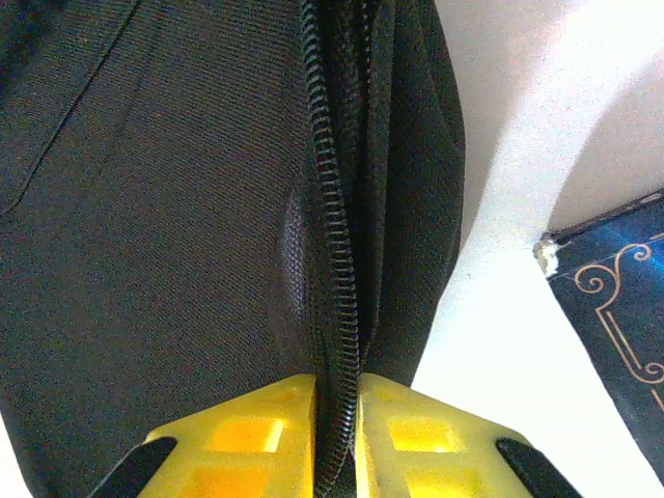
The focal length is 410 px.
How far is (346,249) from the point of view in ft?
0.305

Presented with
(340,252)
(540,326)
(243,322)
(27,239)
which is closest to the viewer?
(340,252)

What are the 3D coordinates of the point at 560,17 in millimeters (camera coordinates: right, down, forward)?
(56, -56, 97)

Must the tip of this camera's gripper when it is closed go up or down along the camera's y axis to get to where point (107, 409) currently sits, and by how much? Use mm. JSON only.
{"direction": "down", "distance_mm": 43}

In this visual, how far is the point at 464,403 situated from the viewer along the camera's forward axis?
137mm

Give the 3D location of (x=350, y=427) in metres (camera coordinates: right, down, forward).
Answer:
(0.005, 0.039, 0.086)

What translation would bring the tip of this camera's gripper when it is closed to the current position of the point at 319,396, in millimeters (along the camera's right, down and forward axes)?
(-4, 1, 0)

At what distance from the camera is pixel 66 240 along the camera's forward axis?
7.31 inches

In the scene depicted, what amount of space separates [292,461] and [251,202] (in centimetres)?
9.7

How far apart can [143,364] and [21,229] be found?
3.81 inches

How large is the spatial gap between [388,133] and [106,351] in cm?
16.6

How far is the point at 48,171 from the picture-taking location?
0.607 feet

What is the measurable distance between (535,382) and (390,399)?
7.0 cm

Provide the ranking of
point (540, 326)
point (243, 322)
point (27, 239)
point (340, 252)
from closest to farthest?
point (340, 252) < point (540, 326) < point (243, 322) < point (27, 239)

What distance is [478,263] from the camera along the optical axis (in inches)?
4.83

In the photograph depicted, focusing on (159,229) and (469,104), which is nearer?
(469,104)

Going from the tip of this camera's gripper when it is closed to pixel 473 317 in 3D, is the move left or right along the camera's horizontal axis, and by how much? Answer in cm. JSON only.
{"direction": "right", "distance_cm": 4.4}

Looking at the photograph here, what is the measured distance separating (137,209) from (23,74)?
83mm

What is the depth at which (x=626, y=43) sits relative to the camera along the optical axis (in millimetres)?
93

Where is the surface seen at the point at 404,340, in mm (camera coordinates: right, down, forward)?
(22, 28, 121)

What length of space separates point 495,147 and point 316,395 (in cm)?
8.1

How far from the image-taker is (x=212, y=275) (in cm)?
15.4

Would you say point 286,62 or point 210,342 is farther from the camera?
point 210,342

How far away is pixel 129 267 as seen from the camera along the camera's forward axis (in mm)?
171

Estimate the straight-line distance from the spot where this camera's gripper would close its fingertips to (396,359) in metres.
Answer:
0.034

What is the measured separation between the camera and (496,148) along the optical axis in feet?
0.368

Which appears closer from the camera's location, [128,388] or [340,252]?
[340,252]
